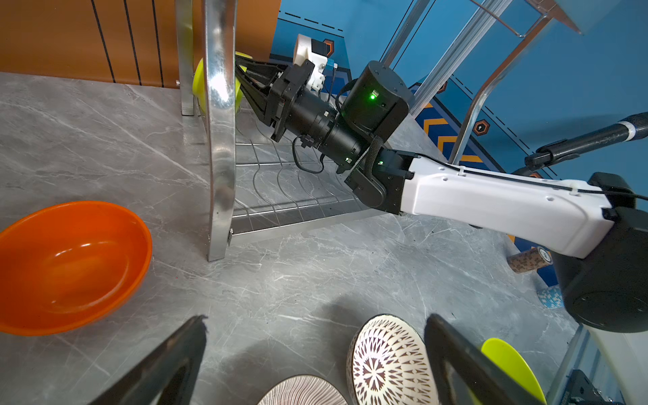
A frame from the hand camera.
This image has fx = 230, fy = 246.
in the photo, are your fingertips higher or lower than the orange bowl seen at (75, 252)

lower

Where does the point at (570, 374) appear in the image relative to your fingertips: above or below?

below

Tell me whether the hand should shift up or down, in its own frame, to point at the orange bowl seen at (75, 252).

down

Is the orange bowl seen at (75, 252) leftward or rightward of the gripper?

left

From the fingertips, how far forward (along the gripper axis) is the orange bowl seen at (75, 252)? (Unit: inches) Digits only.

4.4

